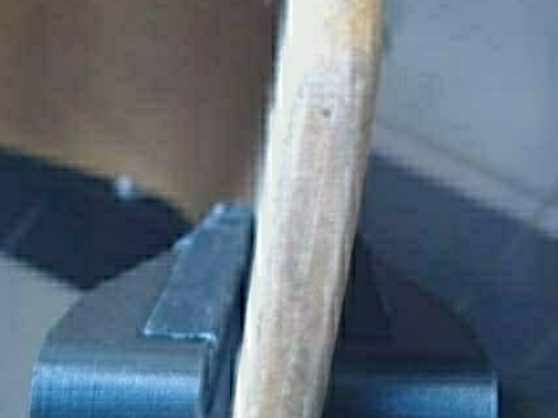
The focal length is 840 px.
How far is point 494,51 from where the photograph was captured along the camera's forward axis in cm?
87.9

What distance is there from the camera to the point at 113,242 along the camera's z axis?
1090 millimetres

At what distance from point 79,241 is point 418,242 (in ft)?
1.415

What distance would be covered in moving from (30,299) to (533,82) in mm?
618

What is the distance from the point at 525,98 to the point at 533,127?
0.123 feet

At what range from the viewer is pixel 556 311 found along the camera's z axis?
42.83 inches

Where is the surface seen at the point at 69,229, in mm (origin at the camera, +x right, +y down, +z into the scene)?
(-266, 26, 1073)

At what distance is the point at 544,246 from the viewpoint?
102.6cm

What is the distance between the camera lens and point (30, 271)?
1019 millimetres

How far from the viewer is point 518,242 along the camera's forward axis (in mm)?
1034

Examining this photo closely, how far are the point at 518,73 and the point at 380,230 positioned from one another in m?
0.279

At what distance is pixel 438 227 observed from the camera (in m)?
1.049

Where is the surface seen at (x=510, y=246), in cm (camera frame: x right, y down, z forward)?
(28.3, 4.6, 104.0)

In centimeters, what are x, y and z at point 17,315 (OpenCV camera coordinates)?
(-30.2, 12.3, 97.3)

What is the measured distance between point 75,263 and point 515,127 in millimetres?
552

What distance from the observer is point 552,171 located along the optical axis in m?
0.955

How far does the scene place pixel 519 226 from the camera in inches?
40.03

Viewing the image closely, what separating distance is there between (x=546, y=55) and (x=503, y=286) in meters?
0.338
